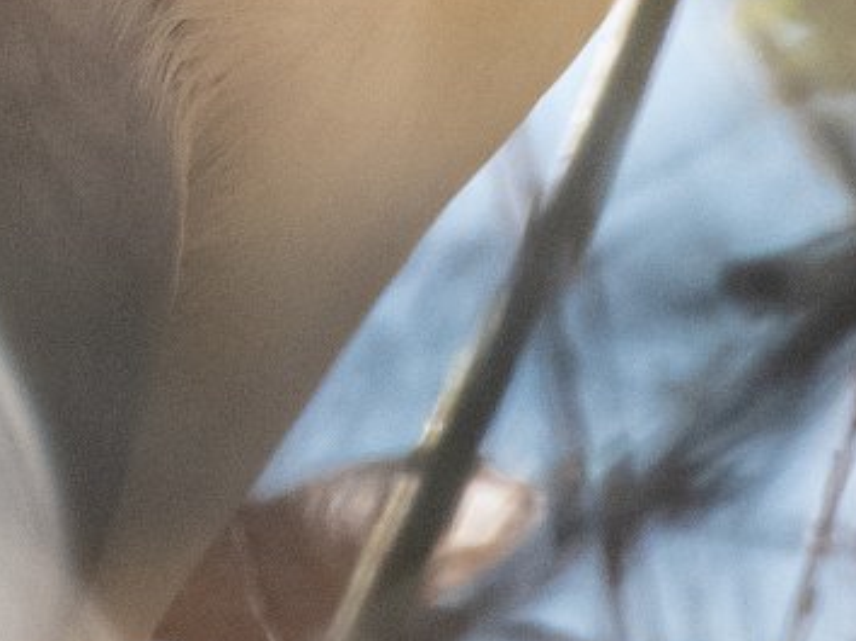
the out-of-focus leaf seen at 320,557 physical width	21 mm
